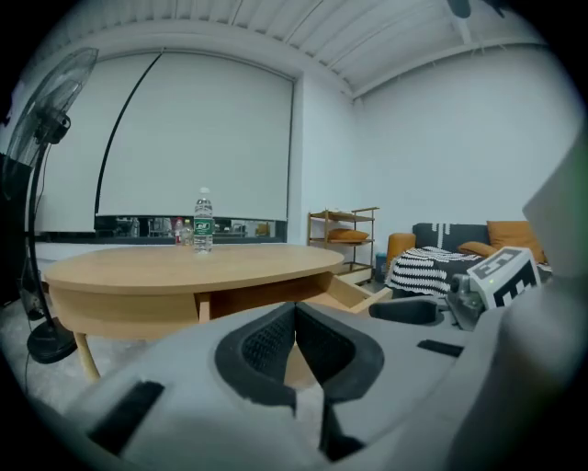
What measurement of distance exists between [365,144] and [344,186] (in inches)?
33.55

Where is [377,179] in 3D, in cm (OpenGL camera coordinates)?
(106.7, 73.1, -157.8)

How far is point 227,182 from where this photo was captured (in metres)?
1.072

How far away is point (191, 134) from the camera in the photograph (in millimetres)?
853

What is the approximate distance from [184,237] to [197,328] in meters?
1.034

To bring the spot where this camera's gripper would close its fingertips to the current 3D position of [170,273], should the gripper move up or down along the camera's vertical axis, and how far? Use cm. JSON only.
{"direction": "down", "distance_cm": 2.3}

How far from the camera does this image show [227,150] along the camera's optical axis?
103.8cm

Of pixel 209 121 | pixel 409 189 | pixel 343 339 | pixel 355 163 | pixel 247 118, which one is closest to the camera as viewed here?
pixel 343 339

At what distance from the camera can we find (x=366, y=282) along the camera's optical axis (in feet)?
4.283

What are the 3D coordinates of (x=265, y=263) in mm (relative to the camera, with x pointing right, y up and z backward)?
(-78, -74, -364)

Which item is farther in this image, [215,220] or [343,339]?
[215,220]

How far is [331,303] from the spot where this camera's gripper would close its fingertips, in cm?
29.2

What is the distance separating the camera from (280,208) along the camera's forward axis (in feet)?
4.469

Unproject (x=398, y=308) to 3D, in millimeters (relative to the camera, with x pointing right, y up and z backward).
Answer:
(146, -103, -156)

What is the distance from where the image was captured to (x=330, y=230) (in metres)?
1.328

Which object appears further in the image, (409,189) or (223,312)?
(409,189)

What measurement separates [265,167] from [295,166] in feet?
0.951

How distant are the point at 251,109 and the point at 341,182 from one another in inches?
49.25

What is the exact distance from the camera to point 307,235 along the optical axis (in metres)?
1.256

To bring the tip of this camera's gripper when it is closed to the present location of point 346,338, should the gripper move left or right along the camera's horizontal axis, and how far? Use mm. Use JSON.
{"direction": "right", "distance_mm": 19}

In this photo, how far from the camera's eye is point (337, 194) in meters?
1.463

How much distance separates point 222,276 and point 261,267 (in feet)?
0.324

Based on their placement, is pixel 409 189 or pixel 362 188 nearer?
pixel 409 189

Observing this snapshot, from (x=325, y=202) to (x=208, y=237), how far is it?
1176 mm

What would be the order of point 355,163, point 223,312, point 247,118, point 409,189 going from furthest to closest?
point 355,163, point 409,189, point 247,118, point 223,312

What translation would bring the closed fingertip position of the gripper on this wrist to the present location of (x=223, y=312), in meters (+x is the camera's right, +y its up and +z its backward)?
(-0.171, -0.121, -0.164)

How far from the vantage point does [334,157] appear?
4.663ft
